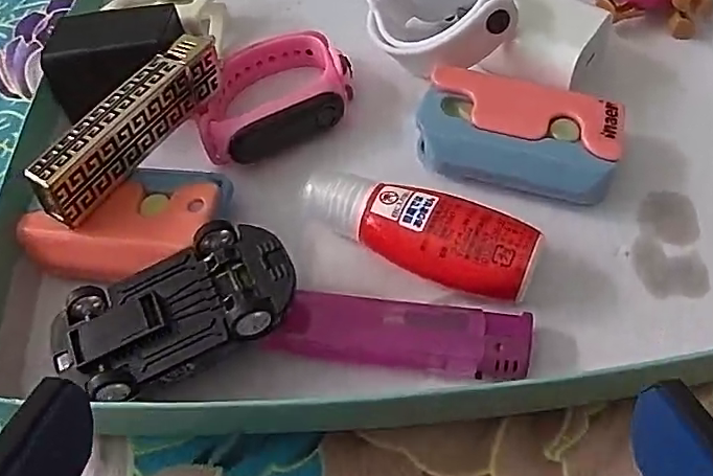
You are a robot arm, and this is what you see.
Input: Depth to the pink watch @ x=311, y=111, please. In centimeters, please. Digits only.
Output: 22.1
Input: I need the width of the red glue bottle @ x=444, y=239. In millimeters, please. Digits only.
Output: 25
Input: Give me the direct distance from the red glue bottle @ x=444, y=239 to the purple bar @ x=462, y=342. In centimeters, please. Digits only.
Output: 3.0
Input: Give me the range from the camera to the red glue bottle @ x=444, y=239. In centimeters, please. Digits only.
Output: 18.1
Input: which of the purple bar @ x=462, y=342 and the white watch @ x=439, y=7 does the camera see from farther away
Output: white watch
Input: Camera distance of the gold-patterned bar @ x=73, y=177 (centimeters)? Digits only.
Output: 18.2
